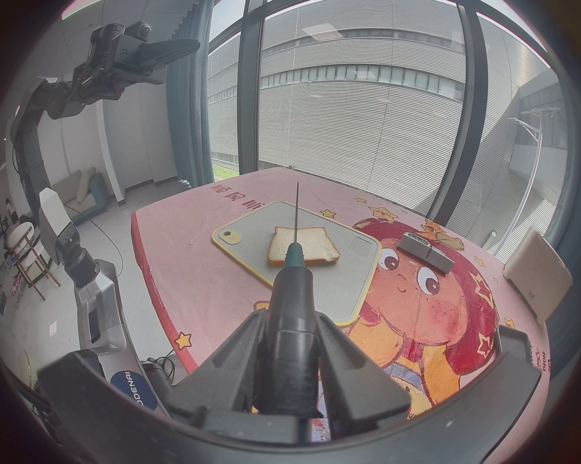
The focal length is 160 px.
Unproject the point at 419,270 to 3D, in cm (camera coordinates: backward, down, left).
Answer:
(-22.6, 6.7, -22.8)

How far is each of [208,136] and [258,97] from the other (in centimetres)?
66.8

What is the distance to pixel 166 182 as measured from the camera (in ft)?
7.579

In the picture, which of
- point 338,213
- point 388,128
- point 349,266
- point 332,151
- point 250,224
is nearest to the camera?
point 349,266

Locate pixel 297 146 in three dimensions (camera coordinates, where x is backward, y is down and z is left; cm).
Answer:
(-107.8, -63.5, -5.5)

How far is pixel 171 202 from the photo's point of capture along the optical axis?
1.195 feet

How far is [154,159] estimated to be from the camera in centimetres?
194.0

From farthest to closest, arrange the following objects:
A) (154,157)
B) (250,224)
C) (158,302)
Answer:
1. (154,157)
2. (250,224)
3. (158,302)

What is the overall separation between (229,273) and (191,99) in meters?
1.868

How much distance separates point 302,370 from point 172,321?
0.170 meters

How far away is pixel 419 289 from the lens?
0.194 metres

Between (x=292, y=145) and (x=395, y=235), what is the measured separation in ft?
3.458

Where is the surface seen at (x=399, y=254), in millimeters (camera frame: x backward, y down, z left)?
(-258, 42, -204)

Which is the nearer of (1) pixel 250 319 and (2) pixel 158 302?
(1) pixel 250 319

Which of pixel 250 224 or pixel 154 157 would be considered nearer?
pixel 250 224

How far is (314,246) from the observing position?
23.7cm

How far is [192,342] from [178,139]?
92.11 inches

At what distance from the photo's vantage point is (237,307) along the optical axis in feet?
0.547

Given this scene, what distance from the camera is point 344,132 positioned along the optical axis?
82.0cm

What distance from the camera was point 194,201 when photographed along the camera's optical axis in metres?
0.367

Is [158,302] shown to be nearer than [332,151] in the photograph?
Yes

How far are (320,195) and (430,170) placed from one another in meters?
0.683

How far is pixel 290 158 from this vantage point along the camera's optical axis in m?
1.175
